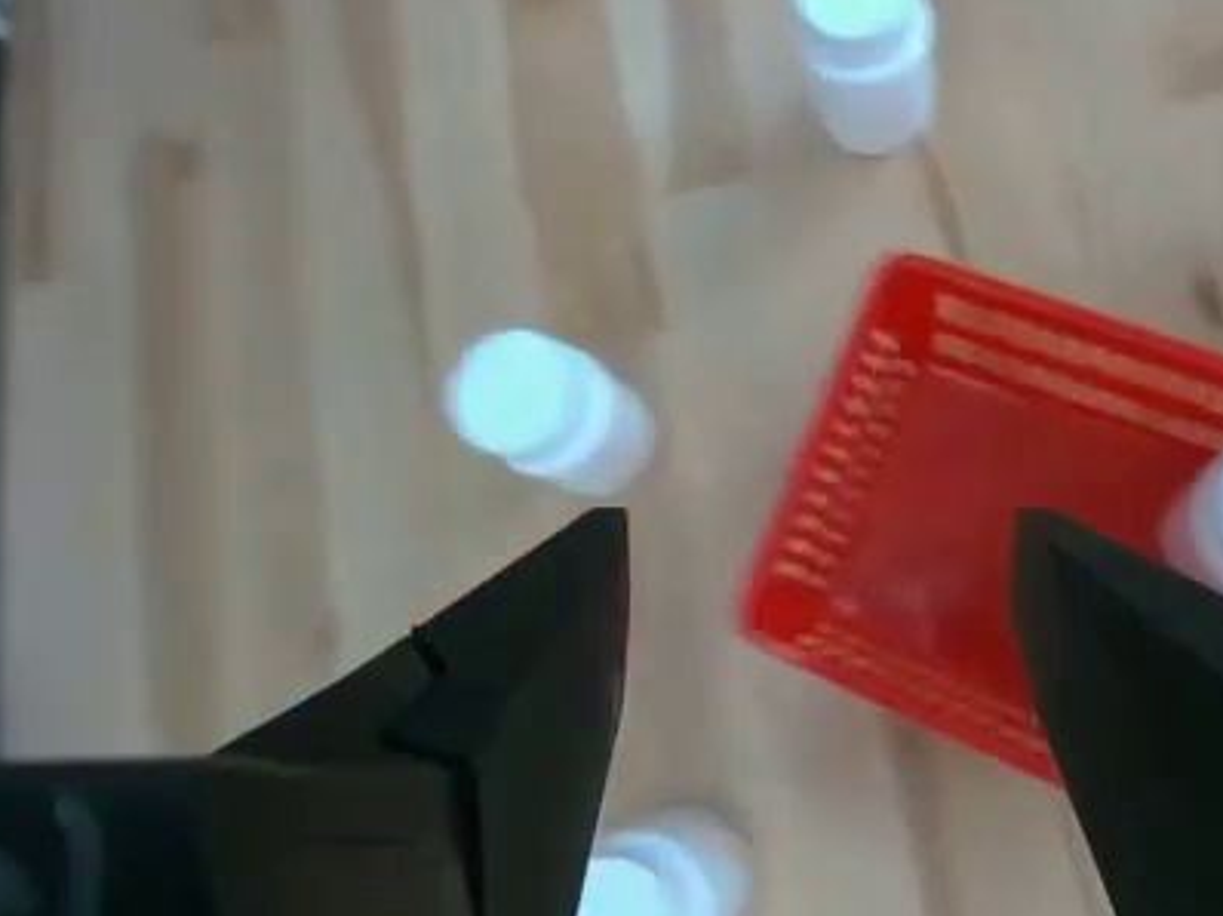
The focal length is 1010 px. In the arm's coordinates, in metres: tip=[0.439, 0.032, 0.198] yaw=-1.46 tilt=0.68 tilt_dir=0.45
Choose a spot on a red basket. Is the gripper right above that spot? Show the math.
Red basket: at (1009, 401)
Where the gripper would land: (961, 633)
Offset right in the image ≈ 0.019 m
Offset up in the image ≈ 0.070 m
Image right, in the arm's axes = (cos(yaw), sin(yaw)) = (cos(-1.46), sin(-1.46)) = (0.111, -0.994)
Image up, in the arm's axes = (-sin(yaw), cos(yaw)) = (0.994, 0.111)
Move = offset right × image right + offset up × image up = 0.019 × (0.111, -0.994) + 0.070 × (0.994, 0.111) = (0.072, -0.011) m
Goal = tip + move = (0.439, 0.032) + (0.072, -0.011) = (0.511, 0.021) m
Distance to move = √(0.072² + (-0.011)²) = 0.073 m
Lined up (within 0.02 m)? 0.073 ≥ 0.02, so no
